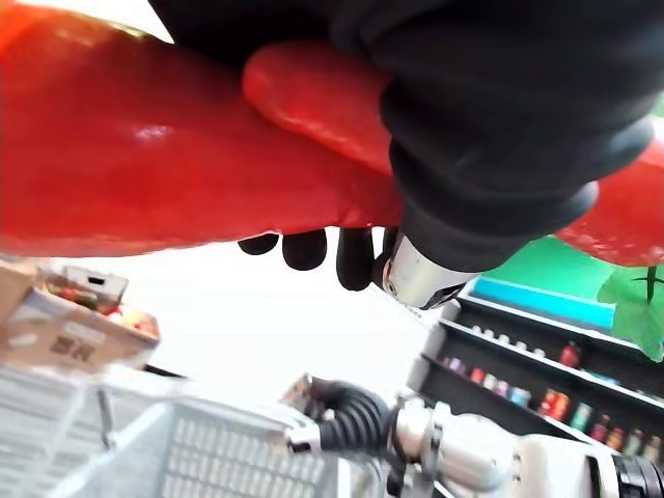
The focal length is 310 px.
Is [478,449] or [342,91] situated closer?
[342,91]

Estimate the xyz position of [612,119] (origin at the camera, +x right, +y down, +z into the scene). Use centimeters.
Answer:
(4.1, -2.1, 4.8)

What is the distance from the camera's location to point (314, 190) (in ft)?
0.280

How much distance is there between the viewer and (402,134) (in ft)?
0.200

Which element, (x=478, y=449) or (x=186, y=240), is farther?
(x=478, y=449)

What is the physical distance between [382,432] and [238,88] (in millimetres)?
281

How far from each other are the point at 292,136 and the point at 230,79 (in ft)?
0.061

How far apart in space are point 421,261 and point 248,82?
0.060 meters

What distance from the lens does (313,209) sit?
0.291 ft

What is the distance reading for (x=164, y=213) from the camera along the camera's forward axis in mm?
75

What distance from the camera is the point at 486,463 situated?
238 millimetres

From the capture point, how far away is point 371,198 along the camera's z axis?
0.305 ft

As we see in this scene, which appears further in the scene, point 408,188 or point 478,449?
point 478,449

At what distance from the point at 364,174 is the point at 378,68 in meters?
0.028

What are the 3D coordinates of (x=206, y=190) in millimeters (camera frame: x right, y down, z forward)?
(-32, -16, 76)

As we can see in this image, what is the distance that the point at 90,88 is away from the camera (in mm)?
61

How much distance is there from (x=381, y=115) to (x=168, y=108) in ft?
0.148

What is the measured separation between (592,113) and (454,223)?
2.7 cm

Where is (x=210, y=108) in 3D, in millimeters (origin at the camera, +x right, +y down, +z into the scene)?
(-29, -33, 70)

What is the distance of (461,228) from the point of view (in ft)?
0.214

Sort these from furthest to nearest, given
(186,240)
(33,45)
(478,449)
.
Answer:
1. (478,449)
2. (186,240)
3. (33,45)

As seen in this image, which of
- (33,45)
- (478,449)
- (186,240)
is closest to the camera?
(33,45)

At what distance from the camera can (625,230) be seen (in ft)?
0.298
